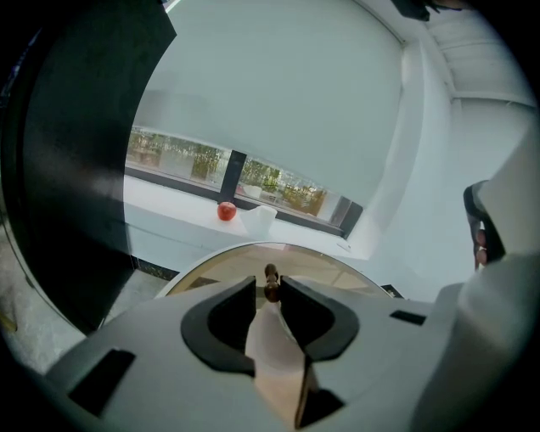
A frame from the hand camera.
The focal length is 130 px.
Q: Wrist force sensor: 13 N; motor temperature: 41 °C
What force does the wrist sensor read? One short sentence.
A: The wrist force sensor reads 13 N.
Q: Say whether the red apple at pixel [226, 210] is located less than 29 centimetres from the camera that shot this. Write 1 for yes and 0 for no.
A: 0
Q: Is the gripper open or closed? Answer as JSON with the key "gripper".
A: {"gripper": "closed"}
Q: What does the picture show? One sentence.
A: A gripper's wide-angle view of a round table near a window with a lowered blind, with a red round object and a white object on the sill.
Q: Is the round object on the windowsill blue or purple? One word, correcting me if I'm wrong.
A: Red
